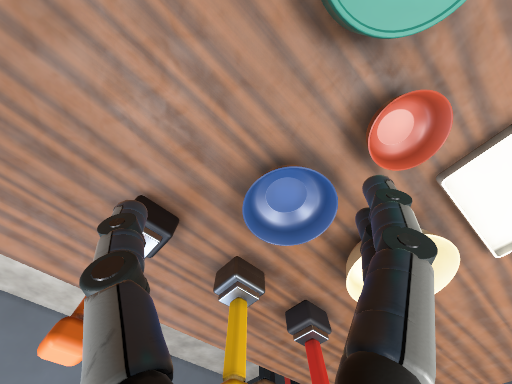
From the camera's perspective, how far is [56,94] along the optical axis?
31.0 cm

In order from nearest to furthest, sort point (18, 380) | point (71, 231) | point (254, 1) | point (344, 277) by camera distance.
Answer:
point (254, 1) < point (71, 231) < point (344, 277) < point (18, 380)

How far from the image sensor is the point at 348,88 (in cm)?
31.0

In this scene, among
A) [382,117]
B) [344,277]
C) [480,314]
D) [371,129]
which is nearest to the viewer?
[371,129]

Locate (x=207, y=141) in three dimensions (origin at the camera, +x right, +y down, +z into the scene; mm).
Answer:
(-76, -79, 346)

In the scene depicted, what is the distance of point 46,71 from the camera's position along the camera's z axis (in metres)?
0.296

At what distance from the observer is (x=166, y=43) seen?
28.2cm

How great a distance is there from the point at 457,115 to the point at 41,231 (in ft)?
2.456

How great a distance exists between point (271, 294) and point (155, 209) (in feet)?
1.109

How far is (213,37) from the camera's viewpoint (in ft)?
0.917

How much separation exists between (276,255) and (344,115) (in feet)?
0.980

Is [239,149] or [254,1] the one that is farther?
[239,149]

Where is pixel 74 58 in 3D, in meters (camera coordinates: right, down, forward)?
(-0.237, -0.174, 0.289)

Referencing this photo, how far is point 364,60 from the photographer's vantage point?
0.964 ft

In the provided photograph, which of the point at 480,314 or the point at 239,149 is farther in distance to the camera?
the point at 480,314

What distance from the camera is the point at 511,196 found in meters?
0.398

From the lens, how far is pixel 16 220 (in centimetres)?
41.7

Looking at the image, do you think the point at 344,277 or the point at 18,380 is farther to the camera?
the point at 18,380

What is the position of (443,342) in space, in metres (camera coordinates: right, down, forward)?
(0.554, 0.445, 0.655)

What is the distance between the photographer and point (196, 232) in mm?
436

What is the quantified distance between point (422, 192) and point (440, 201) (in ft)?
0.147

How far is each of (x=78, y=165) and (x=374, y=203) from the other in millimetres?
437

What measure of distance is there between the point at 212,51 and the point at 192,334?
2.223ft
